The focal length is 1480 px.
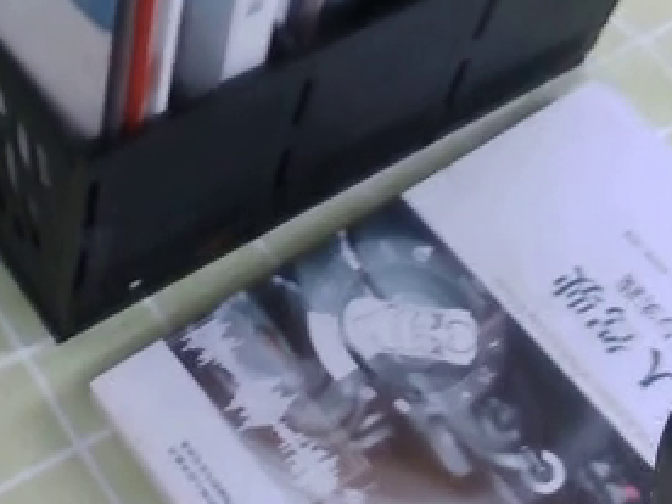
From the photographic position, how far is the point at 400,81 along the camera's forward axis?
0.519 meters

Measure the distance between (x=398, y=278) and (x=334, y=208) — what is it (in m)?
0.042

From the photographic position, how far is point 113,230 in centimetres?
46.7

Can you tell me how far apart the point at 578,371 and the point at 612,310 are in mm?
31

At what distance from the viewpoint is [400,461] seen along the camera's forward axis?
505 mm

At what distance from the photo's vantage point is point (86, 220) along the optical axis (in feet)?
1.481

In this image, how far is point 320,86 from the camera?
1.580 feet

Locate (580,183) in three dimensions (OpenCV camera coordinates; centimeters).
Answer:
(9.4, -2.7, 58.4)

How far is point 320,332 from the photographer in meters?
0.526

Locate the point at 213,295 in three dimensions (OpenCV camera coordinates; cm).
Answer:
(-4.5, 1.6, 53.8)

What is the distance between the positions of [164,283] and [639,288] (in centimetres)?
17.4

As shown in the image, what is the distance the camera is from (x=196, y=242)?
1.700 ft

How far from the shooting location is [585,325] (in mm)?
547

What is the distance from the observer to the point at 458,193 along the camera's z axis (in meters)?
0.570

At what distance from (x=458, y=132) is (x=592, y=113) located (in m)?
0.055

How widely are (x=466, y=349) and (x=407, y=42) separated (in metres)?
0.112

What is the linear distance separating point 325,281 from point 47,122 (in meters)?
0.136

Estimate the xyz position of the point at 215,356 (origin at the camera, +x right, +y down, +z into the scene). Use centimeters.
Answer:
(-4.2, 3.6, 51.4)
